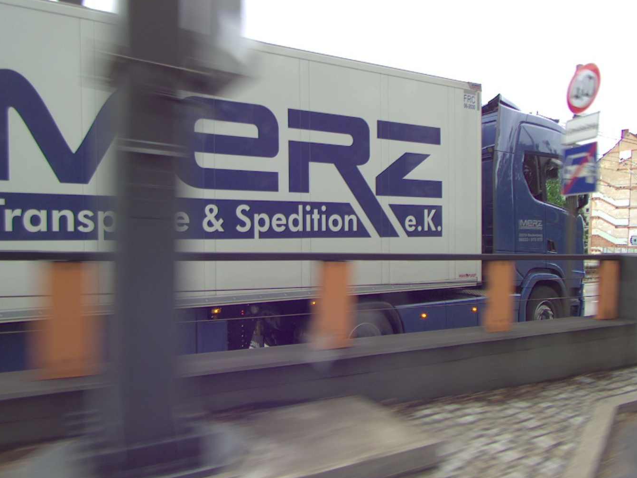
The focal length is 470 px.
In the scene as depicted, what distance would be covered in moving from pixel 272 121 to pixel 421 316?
3308 mm

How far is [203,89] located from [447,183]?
228 inches

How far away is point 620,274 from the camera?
5.95 m

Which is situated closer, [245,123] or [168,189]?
[168,189]

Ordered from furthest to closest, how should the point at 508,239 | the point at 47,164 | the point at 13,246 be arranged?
the point at 508,239 > the point at 47,164 > the point at 13,246

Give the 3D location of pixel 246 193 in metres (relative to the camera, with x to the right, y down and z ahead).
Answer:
(-0.81, -0.48, 5.18)

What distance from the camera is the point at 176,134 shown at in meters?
2.21

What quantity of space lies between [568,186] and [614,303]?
147cm

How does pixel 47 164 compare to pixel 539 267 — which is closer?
pixel 47 164

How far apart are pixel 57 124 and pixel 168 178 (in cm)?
272

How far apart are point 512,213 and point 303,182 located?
3.94 metres

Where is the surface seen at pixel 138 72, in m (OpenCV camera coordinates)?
(-0.85, -0.75, 2.15)

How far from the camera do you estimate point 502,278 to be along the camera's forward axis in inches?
192

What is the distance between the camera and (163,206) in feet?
7.24

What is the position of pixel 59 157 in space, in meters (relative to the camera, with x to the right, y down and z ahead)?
(-2.42, -0.73, 4.19)

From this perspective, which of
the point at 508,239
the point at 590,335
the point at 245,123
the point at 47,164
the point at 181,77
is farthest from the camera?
the point at 508,239

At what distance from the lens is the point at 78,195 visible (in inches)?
168

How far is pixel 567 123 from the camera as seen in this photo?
6.20m

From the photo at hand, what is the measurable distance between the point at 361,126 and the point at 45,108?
3.56m

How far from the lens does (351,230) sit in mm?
5964

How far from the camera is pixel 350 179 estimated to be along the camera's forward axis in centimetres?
591

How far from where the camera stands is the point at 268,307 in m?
5.26

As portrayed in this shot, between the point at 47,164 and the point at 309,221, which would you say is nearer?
the point at 47,164
